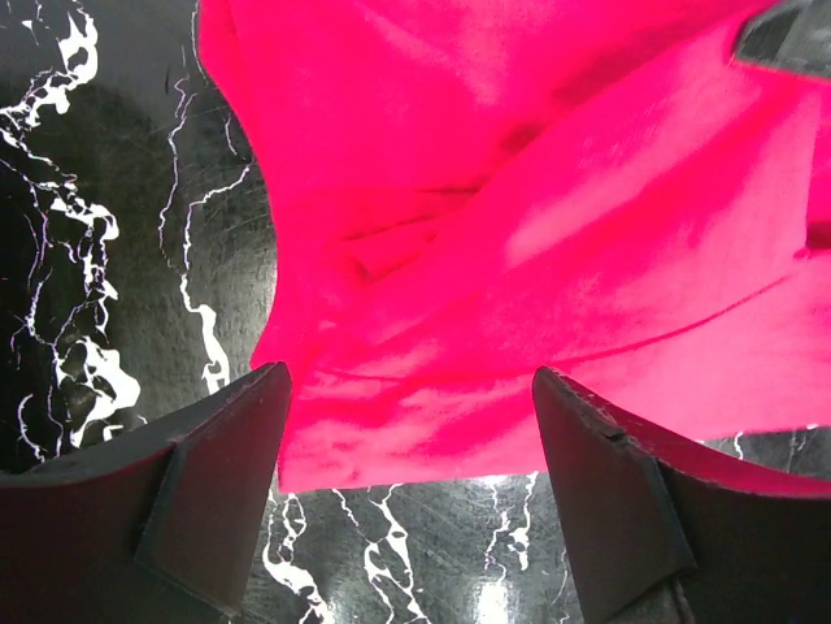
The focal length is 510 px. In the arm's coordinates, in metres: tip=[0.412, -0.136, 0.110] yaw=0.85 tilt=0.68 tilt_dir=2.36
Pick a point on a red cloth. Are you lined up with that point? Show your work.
Red cloth: pixel (514, 187)
Going straight down, the gripper lands at: (405, 331)
Gap right in the image: about 0.041 m
Gap up in the image: about 0.060 m
Image right, in the arm's axes = (cos(yaw), sin(yaw)) = (cos(0.85), sin(0.85)) = (0.660, 0.751)
Image up, in the arm's axes = (-sin(yaw), cos(yaw)) = (-0.751, 0.660)
Move = gap right * image right + gap up * image up = 0.041 * (0.660, 0.751) + 0.060 * (-0.751, 0.660) = (-0.018, 0.070) m
Goal = tip + move = (0.412, -0.136) + (-0.018, 0.070) = (0.394, -0.066) m
Distance to move = sqrt((-0.018)^2 + 0.070^2) = 0.072 m
Lined up (within 0.02 m)? 0.072 >= 0.02, so no
